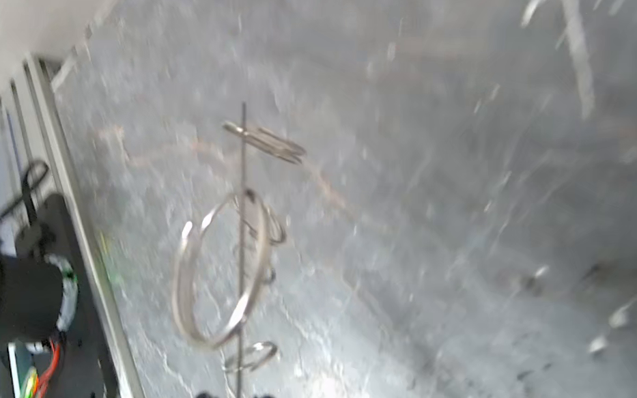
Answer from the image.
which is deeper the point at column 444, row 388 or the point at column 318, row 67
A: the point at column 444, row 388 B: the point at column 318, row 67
B
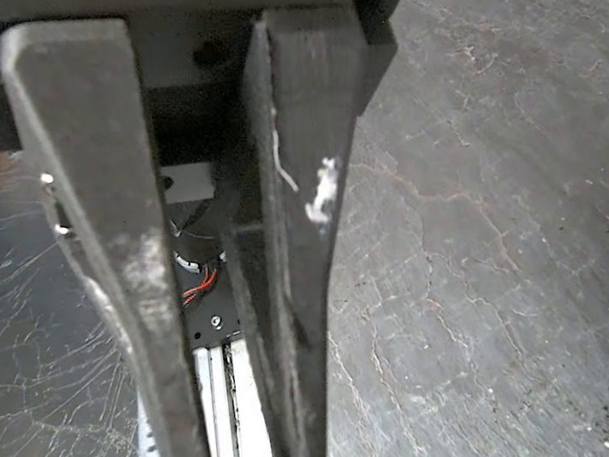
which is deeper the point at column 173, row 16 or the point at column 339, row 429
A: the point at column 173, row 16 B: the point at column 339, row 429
B
